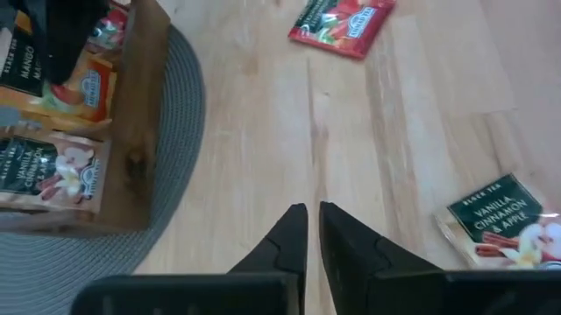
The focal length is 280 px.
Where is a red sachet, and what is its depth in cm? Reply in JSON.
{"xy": [337, 25], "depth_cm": 25.1}
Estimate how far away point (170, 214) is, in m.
0.238
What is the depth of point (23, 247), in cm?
27.4
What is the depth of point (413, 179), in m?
0.190
